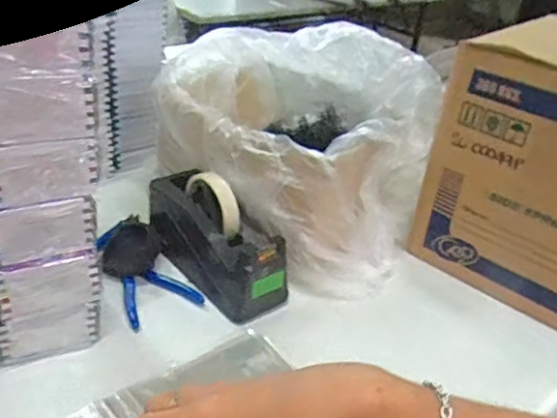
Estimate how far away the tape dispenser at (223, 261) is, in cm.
69.1
